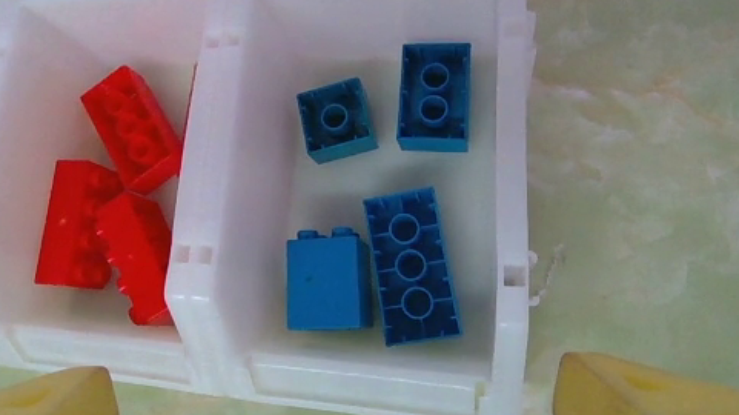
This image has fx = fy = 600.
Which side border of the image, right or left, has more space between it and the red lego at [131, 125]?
right
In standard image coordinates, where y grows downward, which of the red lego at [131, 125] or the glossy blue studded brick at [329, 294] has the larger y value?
the glossy blue studded brick
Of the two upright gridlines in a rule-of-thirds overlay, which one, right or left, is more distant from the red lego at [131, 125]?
right
